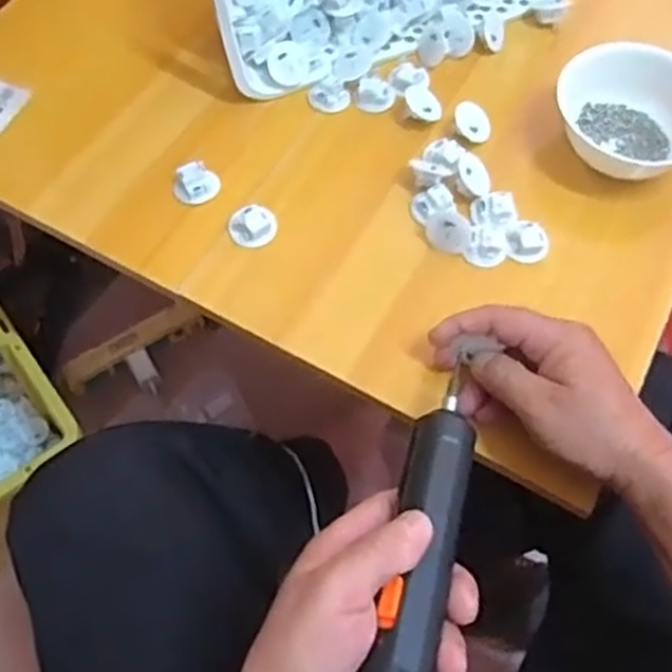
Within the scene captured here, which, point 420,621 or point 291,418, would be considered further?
point 291,418

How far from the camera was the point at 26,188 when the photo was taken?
22.16 inches

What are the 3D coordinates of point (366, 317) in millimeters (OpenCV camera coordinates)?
(20, -13, 509)

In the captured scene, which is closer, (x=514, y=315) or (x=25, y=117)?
(x=514, y=315)

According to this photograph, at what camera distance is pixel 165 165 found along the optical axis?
57.1 centimetres

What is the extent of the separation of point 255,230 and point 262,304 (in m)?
0.05

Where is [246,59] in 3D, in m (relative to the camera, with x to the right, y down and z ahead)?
(-0.070, -0.219, 0.589)

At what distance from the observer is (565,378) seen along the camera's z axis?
41.8 centimetres

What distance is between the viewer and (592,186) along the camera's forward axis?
22.13 inches

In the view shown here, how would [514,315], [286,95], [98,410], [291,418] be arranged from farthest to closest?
[98,410] → [291,418] → [286,95] → [514,315]

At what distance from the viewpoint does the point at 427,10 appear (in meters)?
0.61

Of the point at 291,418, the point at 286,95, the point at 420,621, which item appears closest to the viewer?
the point at 420,621

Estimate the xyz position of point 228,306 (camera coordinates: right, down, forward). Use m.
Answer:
(-0.072, -0.020, 0.518)

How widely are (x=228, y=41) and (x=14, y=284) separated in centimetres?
64.8

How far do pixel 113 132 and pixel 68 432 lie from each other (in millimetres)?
309

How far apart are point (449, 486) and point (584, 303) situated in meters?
0.20

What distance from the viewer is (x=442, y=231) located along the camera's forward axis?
516 mm

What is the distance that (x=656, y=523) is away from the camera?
401 mm

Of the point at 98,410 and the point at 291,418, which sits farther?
the point at 98,410

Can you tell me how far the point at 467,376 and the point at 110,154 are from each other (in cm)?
31.9

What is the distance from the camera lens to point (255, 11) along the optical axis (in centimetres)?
58.1

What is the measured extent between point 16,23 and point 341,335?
1.336 feet

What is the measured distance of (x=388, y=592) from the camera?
36.8cm
